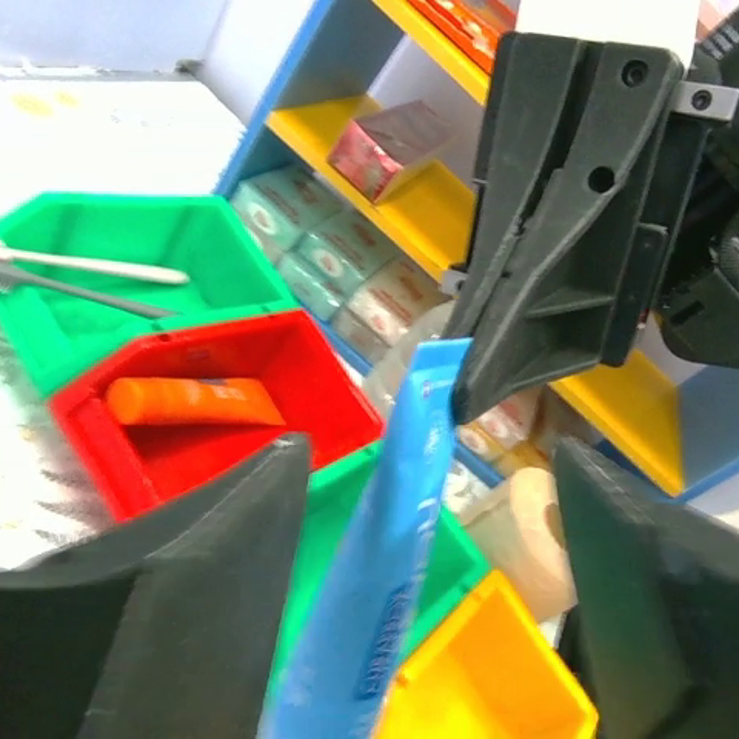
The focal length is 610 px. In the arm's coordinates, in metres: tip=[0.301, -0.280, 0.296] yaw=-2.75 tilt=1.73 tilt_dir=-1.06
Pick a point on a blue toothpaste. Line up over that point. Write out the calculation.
Blue toothpaste: at (344, 661)
Where the gripper would land: (430, 448)
Gap right in the image ≈ 0.003 m
Gap up in the image ≈ -0.038 m
Image right, in the arm's axes = (cos(yaw), sin(yaw)) = (cos(-2.75), sin(-2.75)) = (-0.924, -0.382)
Image up, in the arm's axes = (-sin(yaw), cos(yaw)) = (0.382, -0.924)
Move = gap right × image right + gap up × image up = 0.003 × (-0.924, -0.382) + (-0.038) × (0.382, -0.924) = (-0.017, 0.034) m
Goal = tip + move = (0.301, -0.280) + (-0.017, 0.034) = (0.284, -0.246) m
Distance to move = √((-0.017)² + 0.034²) = 0.038 m
Lined up already (within 0.02 m)? 0.038 ≥ 0.02, so no
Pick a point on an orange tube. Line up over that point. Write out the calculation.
Orange tube: at (142, 401)
Where the gripper would land: (430, 448)
Gap right in the image ≈ -0.064 m
Gap up in the image ≈ 0.162 m
Image right, in the arm's axes = (cos(yaw), sin(yaw)) = (cos(-2.75), sin(-2.75)) = (-0.924, -0.382)
Image up, in the arm's axes = (-sin(yaw), cos(yaw)) = (0.382, -0.924)
Move = gap right × image right + gap up × image up = -0.064 × (-0.924, -0.382) + 0.162 × (0.382, -0.924) = (0.121, -0.125) m
Goal = tip + move = (0.301, -0.280) + (0.121, -0.125) = (0.422, -0.405) m
Distance to move = √(0.121² + (-0.125)²) = 0.174 m
Lined up already (within 0.02 m)? 0.174 ≥ 0.02, so no
